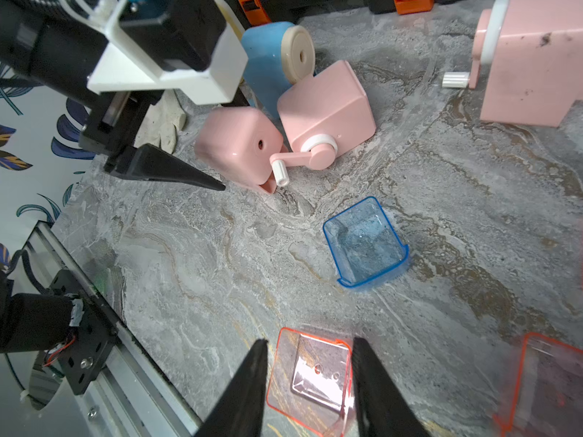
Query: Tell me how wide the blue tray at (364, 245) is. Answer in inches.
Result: 2.3 in
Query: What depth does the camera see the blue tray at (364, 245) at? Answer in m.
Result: 0.213 m
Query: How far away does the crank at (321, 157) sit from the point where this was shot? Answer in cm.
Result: 22.5 cm
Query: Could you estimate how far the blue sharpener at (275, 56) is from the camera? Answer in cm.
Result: 22.9 cm
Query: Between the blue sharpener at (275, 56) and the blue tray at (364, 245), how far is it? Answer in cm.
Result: 18.2 cm
